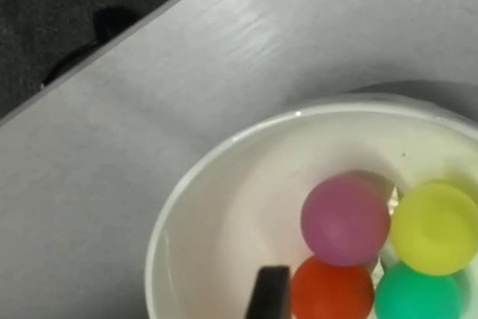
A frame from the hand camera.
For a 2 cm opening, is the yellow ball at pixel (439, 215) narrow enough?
Nope.
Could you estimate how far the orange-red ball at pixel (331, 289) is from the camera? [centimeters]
I'd say 31.5 cm.
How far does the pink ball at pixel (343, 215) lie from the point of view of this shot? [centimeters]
Maybe 29.1 cm.
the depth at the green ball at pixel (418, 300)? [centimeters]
Roughly 30.4 cm.
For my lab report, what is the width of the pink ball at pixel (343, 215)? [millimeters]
Approximately 38 mm.
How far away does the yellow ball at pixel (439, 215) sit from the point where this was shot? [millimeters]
It's 291 mm away.
